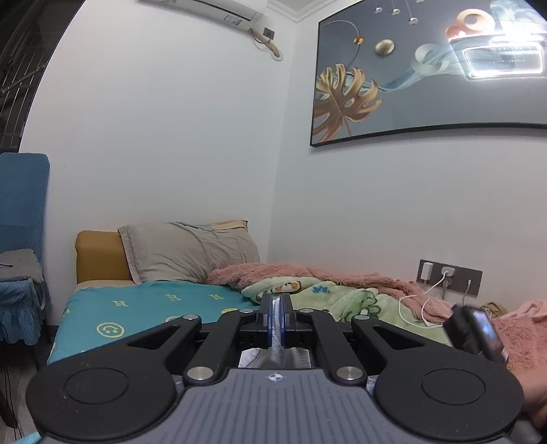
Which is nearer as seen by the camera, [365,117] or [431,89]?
[431,89]

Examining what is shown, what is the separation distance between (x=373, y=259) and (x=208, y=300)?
0.689 metres

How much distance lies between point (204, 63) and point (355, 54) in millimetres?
869

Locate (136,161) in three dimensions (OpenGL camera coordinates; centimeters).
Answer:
(-70.5, 38.5, -108.7)

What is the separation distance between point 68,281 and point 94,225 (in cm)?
31.4

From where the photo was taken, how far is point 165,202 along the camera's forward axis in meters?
1.205

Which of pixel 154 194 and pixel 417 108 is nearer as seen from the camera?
pixel 417 108

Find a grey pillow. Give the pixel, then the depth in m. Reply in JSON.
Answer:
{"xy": [188, 253], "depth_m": 1.080}

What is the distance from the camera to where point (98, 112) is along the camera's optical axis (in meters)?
0.923

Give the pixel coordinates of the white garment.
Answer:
[274, 355]

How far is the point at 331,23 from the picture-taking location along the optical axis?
120.2 centimetres

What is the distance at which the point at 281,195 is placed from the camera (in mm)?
1553

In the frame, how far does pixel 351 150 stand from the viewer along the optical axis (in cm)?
114.2

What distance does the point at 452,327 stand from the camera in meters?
0.177

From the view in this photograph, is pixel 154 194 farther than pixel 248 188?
No

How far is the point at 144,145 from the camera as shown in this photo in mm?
1100

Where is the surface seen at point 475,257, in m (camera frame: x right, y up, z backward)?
(0.681, -0.067, -0.682)

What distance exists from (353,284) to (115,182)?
115.5cm

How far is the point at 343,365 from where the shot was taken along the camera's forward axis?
62 mm
